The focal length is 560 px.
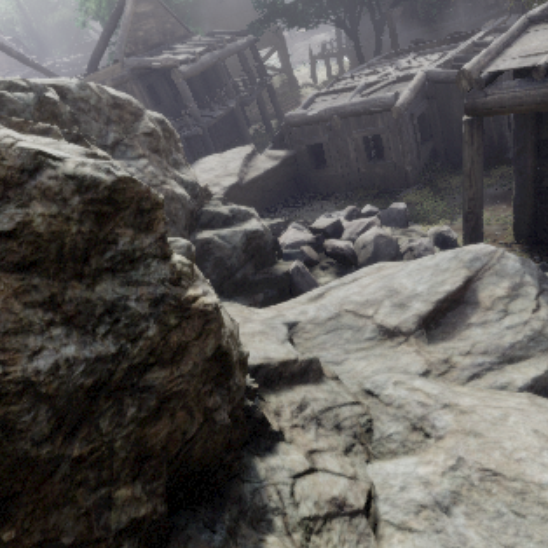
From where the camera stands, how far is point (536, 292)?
917cm

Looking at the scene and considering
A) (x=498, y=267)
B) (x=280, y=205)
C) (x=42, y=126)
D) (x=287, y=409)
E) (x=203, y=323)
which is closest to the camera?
(x=203, y=323)

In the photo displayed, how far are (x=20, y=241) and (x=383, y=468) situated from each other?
4.70 metres

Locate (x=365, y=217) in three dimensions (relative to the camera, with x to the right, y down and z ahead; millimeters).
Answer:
(2481, -1469, 15178)

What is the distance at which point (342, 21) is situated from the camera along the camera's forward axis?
34.0 metres

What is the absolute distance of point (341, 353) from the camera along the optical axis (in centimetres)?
865

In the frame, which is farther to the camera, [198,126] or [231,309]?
[198,126]

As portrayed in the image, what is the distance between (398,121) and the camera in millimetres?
18196

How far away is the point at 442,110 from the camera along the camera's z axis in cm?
1963

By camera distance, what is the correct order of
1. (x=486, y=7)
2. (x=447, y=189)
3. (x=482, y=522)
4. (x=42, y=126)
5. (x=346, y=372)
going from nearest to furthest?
(x=482, y=522)
(x=42, y=126)
(x=346, y=372)
(x=447, y=189)
(x=486, y=7)

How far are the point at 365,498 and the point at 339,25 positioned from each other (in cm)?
3313

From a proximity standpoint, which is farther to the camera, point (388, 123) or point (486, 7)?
point (486, 7)

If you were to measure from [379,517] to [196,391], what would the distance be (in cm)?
269

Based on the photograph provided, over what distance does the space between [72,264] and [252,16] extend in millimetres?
46530

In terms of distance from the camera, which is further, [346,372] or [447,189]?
[447,189]

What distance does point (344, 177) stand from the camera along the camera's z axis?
20.3m

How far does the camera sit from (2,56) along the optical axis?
50.9 meters

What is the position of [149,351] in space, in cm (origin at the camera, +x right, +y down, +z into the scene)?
(-91, 58, 408)

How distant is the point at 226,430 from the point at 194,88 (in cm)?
2687

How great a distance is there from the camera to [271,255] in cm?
1294

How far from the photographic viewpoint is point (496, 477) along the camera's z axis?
5.69 m

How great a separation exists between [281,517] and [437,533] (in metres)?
1.58

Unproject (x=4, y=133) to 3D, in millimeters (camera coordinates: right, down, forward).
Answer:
(-1749, -896, 3740)
